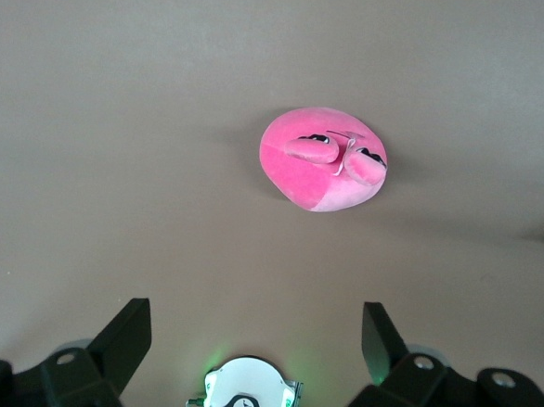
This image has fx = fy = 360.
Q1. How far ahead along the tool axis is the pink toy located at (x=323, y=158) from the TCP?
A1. Looks like 25.3 cm.

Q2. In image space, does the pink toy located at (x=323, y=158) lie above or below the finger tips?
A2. In the photo, the pink toy located at (x=323, y=158) is above the finger tips.

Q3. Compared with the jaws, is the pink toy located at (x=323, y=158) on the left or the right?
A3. Easy: right.

